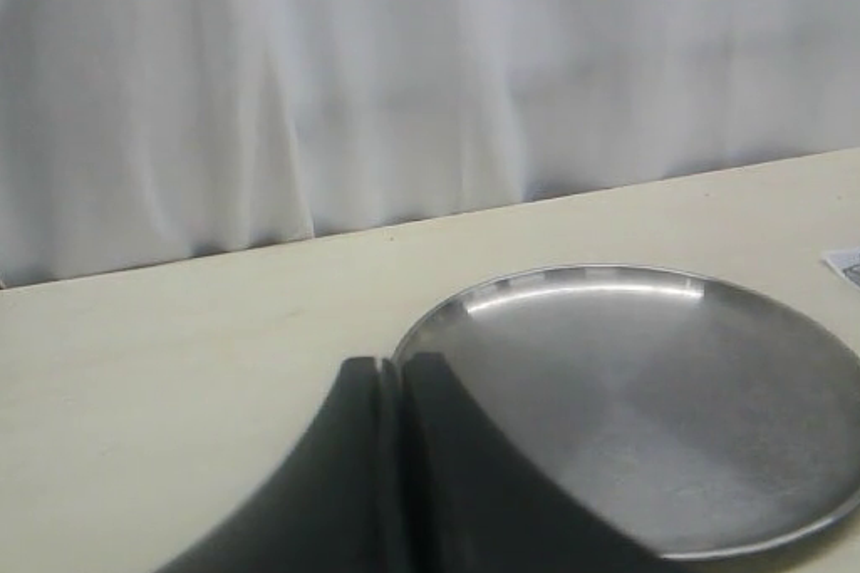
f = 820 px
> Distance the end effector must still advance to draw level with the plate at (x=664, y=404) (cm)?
27.9 centimetres.
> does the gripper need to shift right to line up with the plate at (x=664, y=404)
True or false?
True.
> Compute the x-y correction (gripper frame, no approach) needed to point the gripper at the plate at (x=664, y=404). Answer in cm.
Right by 14.3 centimetres and down by 16.8 centimetres.
